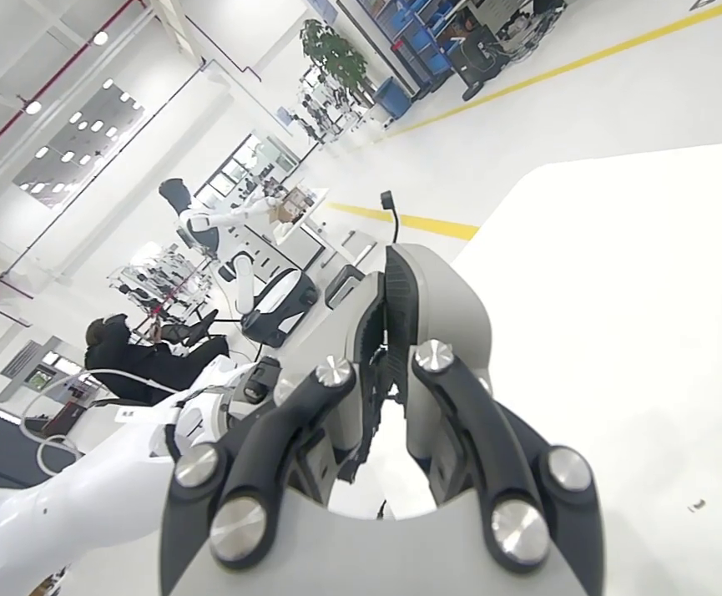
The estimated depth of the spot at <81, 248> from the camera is 5.9 m.
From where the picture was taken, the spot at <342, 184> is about 4.7 m away.
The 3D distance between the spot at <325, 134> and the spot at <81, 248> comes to 4.1 m.
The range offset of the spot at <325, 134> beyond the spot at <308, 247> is 2.3 m.
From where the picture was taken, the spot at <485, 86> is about 3.3 m away.
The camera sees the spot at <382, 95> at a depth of 4.6 m.
